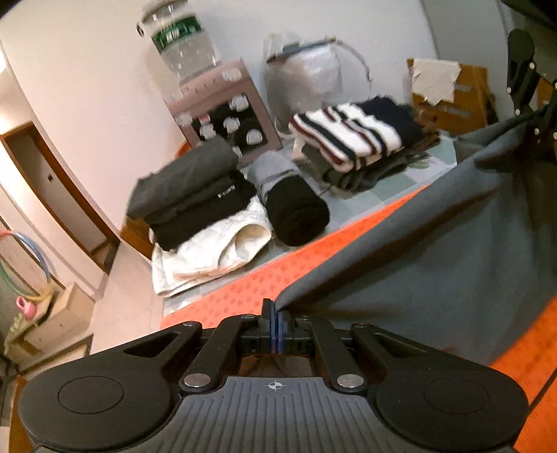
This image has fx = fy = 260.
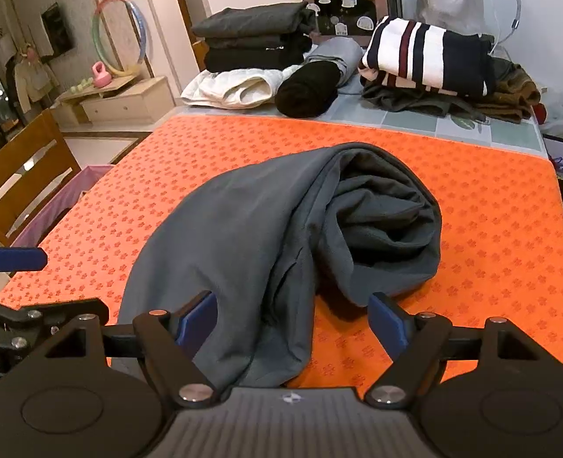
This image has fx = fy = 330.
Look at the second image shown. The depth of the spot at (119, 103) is 272.9 cm.
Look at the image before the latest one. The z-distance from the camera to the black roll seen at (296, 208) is 44.3 cm.
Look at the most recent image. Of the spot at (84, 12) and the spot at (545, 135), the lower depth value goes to the spot at (545, 135).
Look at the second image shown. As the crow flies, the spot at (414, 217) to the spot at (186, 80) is 309.4 cm.
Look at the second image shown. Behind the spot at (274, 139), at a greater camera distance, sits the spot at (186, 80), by 225.7 cm.
